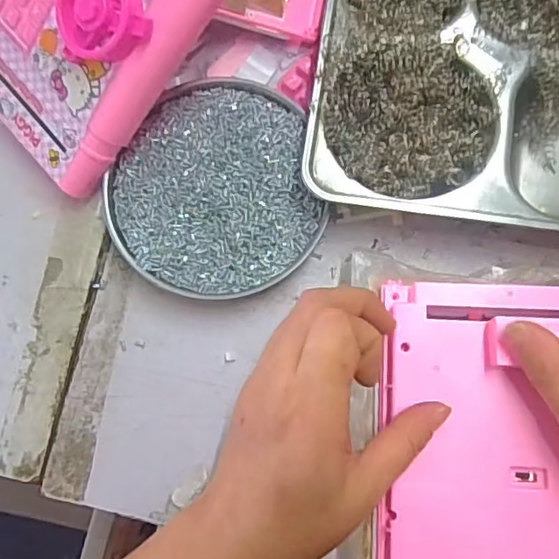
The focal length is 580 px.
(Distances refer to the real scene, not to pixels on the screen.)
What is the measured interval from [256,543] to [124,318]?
172 mm

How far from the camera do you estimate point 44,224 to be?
0.365 m

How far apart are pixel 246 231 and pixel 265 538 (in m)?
0.178

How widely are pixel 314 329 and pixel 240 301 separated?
0.110m

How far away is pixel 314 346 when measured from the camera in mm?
248

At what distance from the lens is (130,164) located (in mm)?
356

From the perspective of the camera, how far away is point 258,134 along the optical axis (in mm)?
355

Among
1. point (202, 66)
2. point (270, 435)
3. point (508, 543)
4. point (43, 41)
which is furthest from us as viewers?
point (202, 66)

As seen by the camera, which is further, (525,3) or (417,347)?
(525,3)

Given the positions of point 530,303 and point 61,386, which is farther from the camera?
point 61,386

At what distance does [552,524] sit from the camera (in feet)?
0.891

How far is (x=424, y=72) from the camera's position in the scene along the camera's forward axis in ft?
1.089

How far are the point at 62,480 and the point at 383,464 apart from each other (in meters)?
0.200

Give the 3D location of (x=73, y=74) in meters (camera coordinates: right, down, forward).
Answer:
(-0.115, -0.114, 0.322)

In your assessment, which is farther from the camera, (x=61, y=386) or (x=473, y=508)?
(x=61, y=386)

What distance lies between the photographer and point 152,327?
35.8cm

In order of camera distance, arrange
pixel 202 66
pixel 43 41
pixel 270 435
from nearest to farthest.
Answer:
pixel 270 435
pixel 43 41
pixel 202 66

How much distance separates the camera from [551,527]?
271mm

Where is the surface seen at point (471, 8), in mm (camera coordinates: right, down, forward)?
(115, -163, 345)

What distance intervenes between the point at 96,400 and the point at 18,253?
105 millimetres

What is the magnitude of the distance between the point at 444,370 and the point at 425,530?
77mm

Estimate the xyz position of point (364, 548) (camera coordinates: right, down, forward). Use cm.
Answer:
(4.3, 13.7, 29.3)

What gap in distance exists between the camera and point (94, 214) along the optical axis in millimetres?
363
